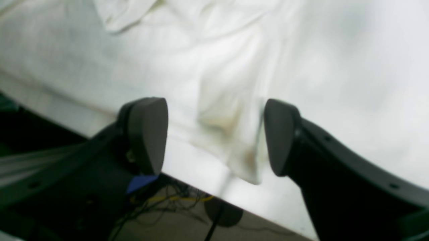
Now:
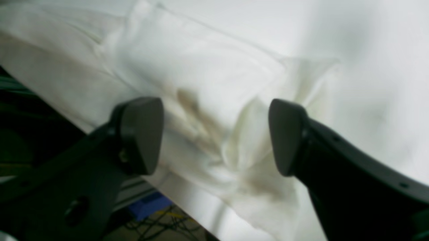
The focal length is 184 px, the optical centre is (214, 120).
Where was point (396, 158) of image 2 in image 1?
[315, 60]
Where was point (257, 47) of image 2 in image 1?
out of view
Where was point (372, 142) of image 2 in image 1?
[292, 51]
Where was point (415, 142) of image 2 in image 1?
[329, 40]
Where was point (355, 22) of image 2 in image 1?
out of view
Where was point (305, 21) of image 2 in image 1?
out of view
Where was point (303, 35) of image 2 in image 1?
out of view
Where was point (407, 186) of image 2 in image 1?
on the gripper
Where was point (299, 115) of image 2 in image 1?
on the gripper
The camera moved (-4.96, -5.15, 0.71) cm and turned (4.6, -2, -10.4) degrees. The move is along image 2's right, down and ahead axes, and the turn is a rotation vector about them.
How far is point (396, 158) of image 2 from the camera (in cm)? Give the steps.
In image 1: (315, 60)
Lens distortion: small
Without the rotation = (315, 60) rotated by (-4.6, 2, 10.4) degrees = (329, 94)
Disparity in x = 329 - 396 = -67 px
Pixels from centre = 329 - 214 = 115 px
Depth = (focal length · move right - pixels from centre · move ahead) / disparity = (184 · (-4.96) - 115 · 0.71) / (-67) = (-912.64 - 81.65) / (-67) = -994.29 / (-67) = 14.8 cm
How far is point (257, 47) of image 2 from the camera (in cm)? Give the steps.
In image 1: out of view, so can't triangulate
Depth by eye ≈ 18.4 cm
